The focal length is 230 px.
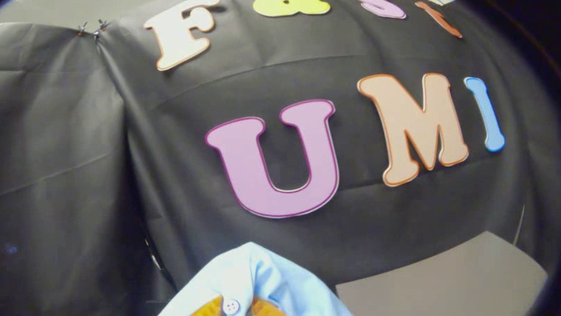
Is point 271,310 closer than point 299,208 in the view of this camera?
Yes

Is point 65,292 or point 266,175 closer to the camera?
point 65,292

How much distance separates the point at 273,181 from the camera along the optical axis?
0.553 m

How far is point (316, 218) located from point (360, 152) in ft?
0.705

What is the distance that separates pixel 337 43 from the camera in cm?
52.0

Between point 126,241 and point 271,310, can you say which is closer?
point 271,310

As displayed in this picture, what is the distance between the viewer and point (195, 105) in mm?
554

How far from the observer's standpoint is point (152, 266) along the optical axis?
0.506 metres

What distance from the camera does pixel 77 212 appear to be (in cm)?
33.3

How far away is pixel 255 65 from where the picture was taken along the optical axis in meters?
0.534

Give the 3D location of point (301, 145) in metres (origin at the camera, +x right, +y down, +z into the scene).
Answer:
(0.048, -0.034, 0.535)

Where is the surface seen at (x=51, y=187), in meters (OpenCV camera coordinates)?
(-0.474, 0.037, 0.294)

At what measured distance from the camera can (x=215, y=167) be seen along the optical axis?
0.568 m

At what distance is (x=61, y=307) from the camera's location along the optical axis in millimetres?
179

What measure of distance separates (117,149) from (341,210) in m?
0.607

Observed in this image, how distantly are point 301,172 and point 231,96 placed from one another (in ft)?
0.896

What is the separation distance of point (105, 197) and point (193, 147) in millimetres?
270
